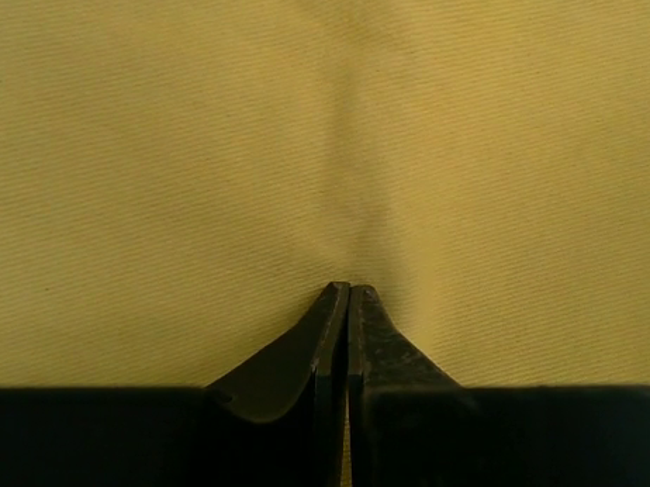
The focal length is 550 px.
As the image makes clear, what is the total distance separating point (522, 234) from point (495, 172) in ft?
0.061

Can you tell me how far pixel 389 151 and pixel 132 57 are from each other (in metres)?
0.070

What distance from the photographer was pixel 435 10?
0.147 meters

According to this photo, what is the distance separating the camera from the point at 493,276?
146mm

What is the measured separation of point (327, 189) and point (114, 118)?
56mm

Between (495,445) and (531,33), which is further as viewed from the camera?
(531,33)

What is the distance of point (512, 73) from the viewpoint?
0.149 metres

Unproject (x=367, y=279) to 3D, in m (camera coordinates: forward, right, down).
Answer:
(0.143, 0.011, 0.009)

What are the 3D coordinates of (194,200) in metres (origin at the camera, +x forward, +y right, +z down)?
(0.143, -0.033, -0.011)

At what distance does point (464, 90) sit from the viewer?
14.7cm

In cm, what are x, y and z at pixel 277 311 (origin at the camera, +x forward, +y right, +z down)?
(14.2, -1.2, 1.7)

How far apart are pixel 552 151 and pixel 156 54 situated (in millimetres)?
109

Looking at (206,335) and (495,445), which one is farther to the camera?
(206,335)

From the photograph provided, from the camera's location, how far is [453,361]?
0.470 feet

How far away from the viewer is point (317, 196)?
14.3cm

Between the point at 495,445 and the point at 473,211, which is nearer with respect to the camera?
the point at 495,445

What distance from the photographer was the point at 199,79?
14.4 centimetres

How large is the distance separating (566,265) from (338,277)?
0.208 ft

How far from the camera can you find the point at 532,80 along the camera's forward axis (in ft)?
0.490

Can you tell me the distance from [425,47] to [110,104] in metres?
0.083

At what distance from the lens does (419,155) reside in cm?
14.5
